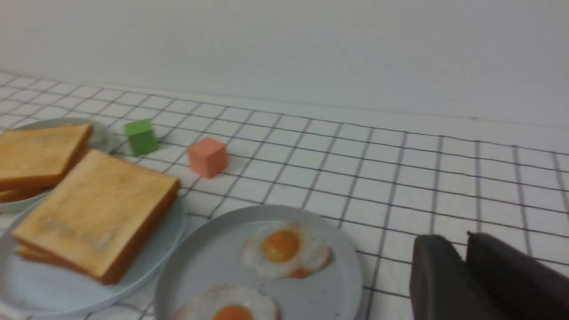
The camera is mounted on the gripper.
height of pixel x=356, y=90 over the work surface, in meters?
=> ~0.036 m
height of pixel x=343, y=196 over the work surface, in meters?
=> ~0.000 m
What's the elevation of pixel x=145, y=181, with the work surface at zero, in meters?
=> ~0.056 m
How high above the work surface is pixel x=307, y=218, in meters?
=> ~0.015 m
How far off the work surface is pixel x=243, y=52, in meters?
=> ~0.085 m
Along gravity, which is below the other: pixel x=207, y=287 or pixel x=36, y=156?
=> pixel x=207, y=287
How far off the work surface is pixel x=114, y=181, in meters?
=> ~0.057 m
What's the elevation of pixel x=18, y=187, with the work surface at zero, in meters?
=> ~0.031 m
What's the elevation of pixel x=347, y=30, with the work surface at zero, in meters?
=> ~0.127 m
